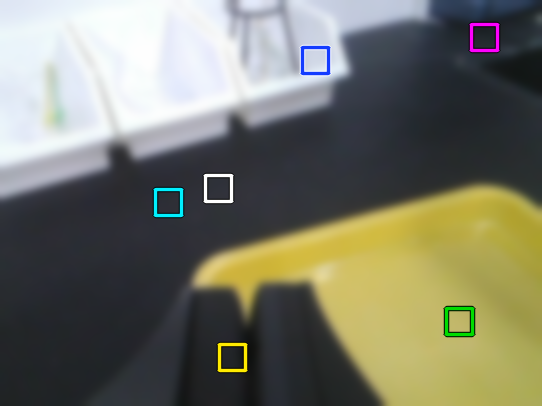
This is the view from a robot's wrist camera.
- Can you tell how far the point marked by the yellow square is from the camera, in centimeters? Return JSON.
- {"answer_cm": 9.1}
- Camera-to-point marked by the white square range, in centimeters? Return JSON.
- {"answer_cm": 57.3}
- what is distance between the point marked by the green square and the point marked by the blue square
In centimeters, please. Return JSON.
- {"answer_cm": 42.1}
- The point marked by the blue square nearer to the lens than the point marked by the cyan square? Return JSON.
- {"answer": false}
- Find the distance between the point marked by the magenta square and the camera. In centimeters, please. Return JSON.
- {"answer_cm": 89.3}
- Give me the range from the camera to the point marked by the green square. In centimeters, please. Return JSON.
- {"answer_cm": 43.0}
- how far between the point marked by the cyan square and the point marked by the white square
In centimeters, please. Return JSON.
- {"answer_cm": 6.0}
